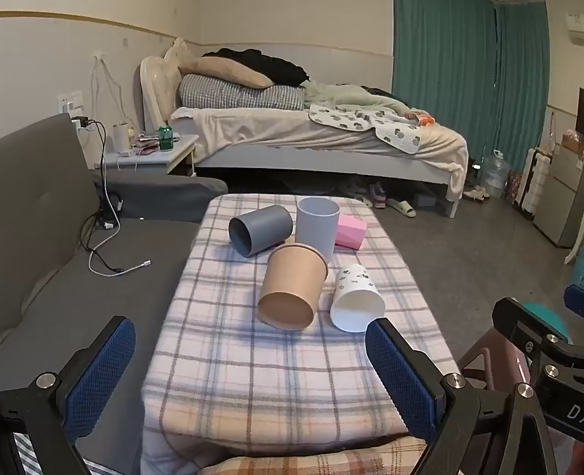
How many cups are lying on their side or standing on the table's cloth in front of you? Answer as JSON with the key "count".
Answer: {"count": 4}
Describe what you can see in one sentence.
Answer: Several cups and a pink object sit on a cloth-covered table beside a grey sofa, with a messy bed and green curtains behind, and my gripper's jaws in the foreground.
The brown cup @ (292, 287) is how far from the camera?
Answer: 0.339 m
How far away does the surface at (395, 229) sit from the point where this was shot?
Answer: 1.697 m
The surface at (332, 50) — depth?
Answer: 2.589 m
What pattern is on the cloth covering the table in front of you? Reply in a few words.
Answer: Plaid, with crossing stripes
